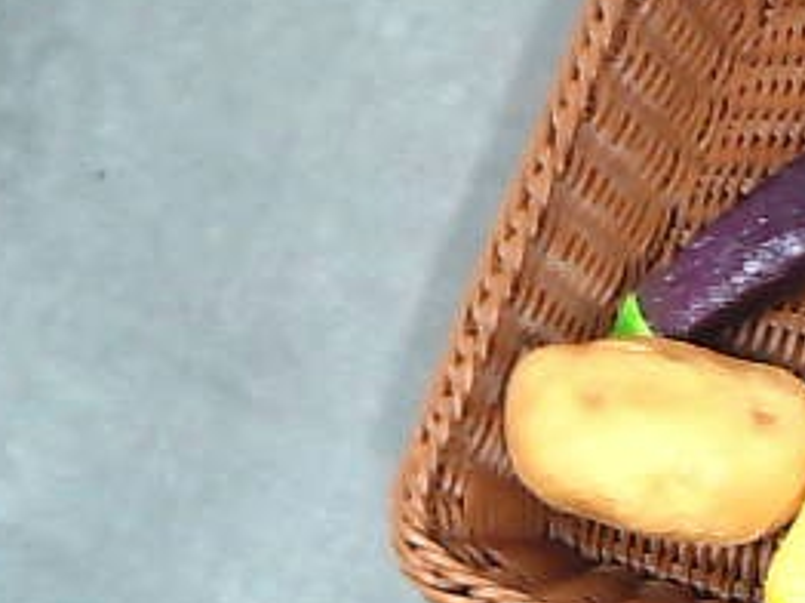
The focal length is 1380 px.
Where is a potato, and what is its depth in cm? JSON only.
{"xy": [655, 435], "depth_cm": 37.7}
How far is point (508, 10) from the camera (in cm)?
51.6
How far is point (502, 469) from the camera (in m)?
0.424
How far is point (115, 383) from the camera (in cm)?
52.0
